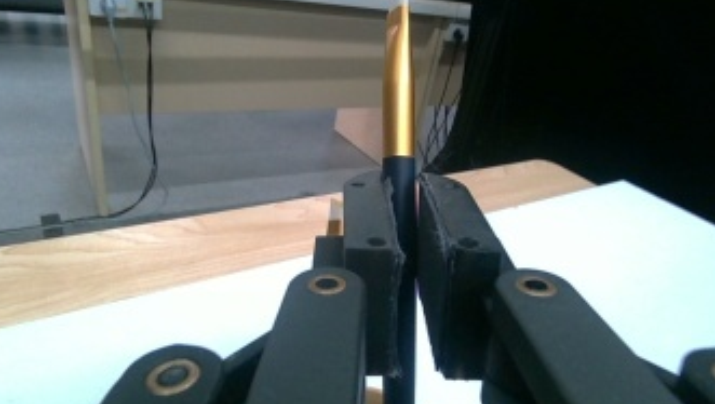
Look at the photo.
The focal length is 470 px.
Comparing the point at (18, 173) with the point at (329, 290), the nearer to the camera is the point at (329, 290).
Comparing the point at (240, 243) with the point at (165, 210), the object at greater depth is the point at (165, 210).
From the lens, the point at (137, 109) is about 135 centimetres away.
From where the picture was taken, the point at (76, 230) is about 140 centimetres away.
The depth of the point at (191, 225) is 36 centimetres.
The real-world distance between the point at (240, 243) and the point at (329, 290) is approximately 29 centimetres.
